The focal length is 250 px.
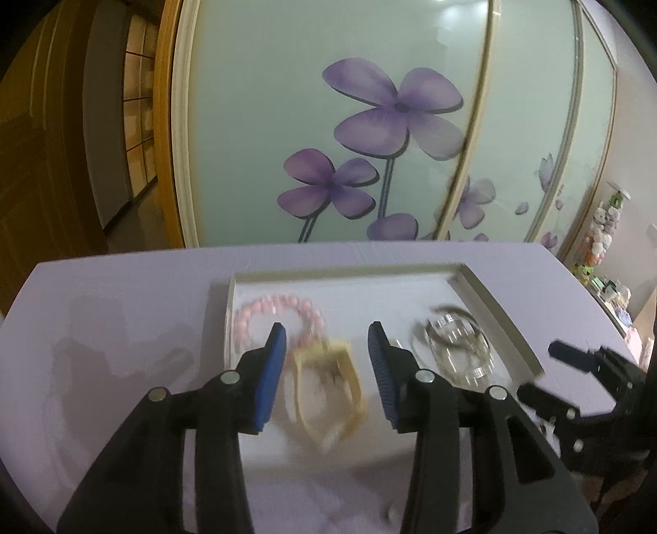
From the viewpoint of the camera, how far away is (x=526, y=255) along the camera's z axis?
1.462ft

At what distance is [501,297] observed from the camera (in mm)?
311

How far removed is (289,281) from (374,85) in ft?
1.767

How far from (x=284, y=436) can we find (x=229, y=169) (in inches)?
22.79

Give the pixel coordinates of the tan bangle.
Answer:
[326,390]

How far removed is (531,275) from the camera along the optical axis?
0.377m

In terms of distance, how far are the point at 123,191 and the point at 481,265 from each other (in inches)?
100.90

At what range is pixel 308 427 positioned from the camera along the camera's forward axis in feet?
0.483

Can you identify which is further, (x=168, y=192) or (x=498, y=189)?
(x=498, y=189)

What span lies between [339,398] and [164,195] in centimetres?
59.5

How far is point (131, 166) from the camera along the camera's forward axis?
1753 millimetres

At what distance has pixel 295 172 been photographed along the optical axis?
60.4 centimetres

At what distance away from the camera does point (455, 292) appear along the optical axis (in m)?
0.303

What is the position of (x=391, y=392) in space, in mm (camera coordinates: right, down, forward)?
(21, 42, 76)

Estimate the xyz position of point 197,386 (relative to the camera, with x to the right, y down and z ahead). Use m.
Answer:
(-0.105, 0.096, 0.168)

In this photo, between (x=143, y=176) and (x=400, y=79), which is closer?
(x=400, y=79)

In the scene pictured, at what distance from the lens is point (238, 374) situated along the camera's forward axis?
0.077 metres

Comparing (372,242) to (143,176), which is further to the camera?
(143,176)
